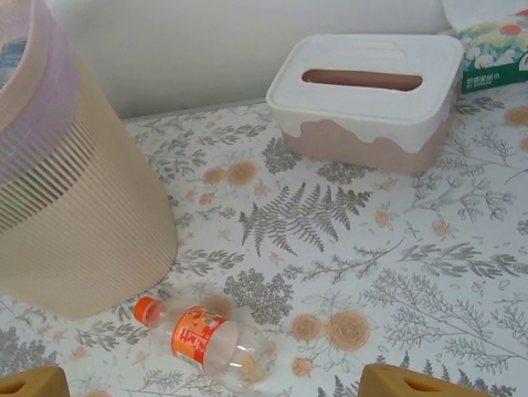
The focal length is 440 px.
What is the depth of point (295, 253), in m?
0.489
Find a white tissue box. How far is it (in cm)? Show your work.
Location: (366, 100)
Endpoints: (271, 85), (453, 107)
Size in pixels = sqrt((453 - 271)^2 + (107 - 85)^2) = 183 px
True size: about 19.6 cm
Depth = focal length * true size / size in pixels = 440 * 19.6 / 183 = 47.1 cm
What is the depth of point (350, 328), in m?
0.424
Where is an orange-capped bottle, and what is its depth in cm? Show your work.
Location: (225, 348)
Endpoints: (189, 363), (215, 312)
Size in pixels = sqrt((215 - 189)^2 + (363 - 312)^2) = 57 px
True size: about 5.4 cm
Depth = focal length * true size / size in pixels = 440 * 5.4 / 57 = 41.7 cm
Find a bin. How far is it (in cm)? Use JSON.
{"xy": [39, 201], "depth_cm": 38.1}
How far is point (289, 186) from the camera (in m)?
0.541
